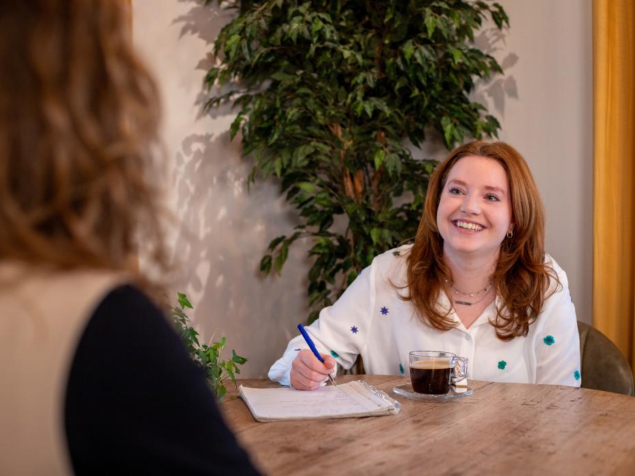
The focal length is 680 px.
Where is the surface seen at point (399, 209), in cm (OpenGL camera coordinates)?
(34, 12, -279)

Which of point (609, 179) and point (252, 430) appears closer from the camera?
point (252, 430)

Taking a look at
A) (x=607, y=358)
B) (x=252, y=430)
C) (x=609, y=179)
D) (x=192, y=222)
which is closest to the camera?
(x=252, y=430)

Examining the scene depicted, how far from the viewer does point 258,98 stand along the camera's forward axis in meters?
2.79

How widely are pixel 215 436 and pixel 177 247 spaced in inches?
98.8

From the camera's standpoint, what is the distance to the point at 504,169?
1.99 m

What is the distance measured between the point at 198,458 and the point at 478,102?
270 cm

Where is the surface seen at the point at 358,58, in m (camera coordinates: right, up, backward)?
(0.16, 0.70, -2.67)

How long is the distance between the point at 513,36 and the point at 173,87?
149 centimetres

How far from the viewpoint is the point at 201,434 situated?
57 cm

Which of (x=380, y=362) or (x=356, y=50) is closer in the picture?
(x=380, y=362)

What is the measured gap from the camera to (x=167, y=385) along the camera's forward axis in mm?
555

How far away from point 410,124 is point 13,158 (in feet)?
8.03

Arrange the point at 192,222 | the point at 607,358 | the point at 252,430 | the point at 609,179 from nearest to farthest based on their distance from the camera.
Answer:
the point at 252,430
the point at 607,358
the point at 609,179
the point at 192,222

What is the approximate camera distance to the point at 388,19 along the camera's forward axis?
271cm

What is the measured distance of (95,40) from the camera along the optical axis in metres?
0.58

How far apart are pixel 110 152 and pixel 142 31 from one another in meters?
2.58

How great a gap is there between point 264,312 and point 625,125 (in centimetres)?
174

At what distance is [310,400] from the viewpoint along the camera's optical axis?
4.64 feet

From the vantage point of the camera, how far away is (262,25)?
9.10 ft

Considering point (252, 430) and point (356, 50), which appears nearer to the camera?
point (252, 430)

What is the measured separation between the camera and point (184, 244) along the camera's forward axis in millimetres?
3041

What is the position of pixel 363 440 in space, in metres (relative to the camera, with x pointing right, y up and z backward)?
(0.08, -0.34, -1.13)
